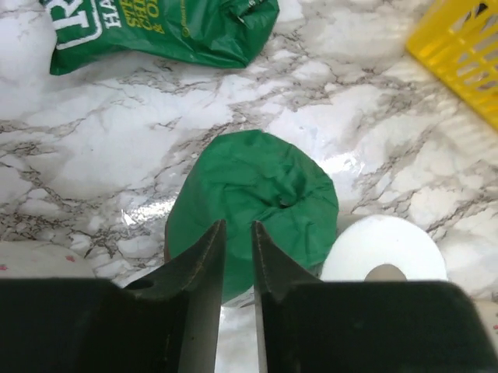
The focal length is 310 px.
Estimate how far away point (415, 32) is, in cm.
33.0
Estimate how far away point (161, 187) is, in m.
0.31
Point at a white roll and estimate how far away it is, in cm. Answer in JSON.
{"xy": [385, 249], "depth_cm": 22.4}
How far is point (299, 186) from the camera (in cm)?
21.3
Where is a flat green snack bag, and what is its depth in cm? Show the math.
Location: (156, 31)
Edges: (57, 37), (268, 37)
Span in the image = 268 − 57 = 211 px
Actual span ≈ 18.8 cm
Depth = focal length × actual span / span in the image = 310 × 18.8 / 211 = 27.6 cm
